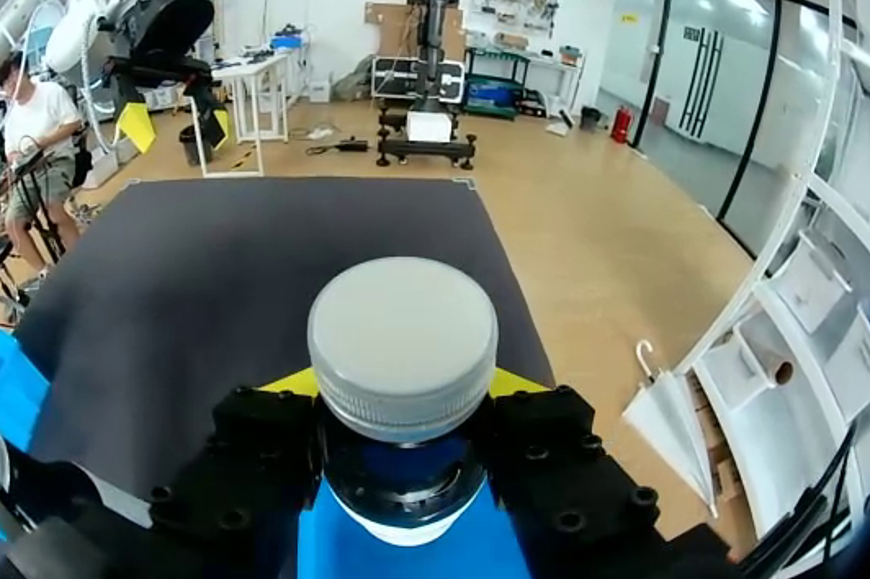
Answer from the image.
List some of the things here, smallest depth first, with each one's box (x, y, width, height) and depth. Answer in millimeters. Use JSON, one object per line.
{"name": "black trash can", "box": [178, 126, 35, 41], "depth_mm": 1982}
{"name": "white table", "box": [213, 52, 80, 90], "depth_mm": 2308}
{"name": "cardboard box", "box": [365, 3, 101, 59], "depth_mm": 3164}
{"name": "red fire extinguisher", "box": [612, 105, 21, 39], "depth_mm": 3440}
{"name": "white storage bin", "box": [307, 79, 25, 24], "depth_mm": 3505}
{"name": "cardboard box", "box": [496, 33, 32, 18], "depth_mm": 3549}

